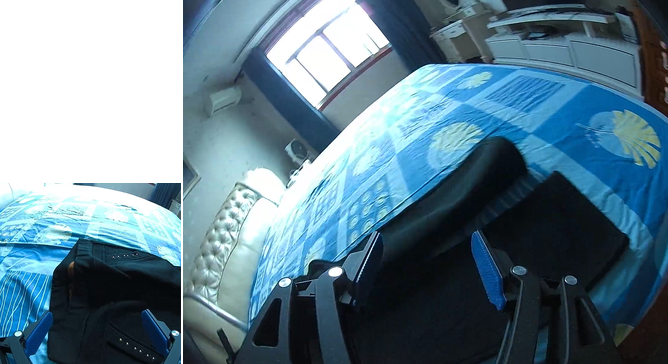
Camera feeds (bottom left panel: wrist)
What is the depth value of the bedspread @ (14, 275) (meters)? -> roughly 0.203 meters
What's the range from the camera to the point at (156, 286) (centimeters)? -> roughly 18.1 centimeters
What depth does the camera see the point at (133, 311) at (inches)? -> roughly 6.4 inches
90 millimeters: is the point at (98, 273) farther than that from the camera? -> yes
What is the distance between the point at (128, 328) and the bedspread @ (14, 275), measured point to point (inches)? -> roughly 10.0 inches
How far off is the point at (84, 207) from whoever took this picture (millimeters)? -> roughly 487 millimeters
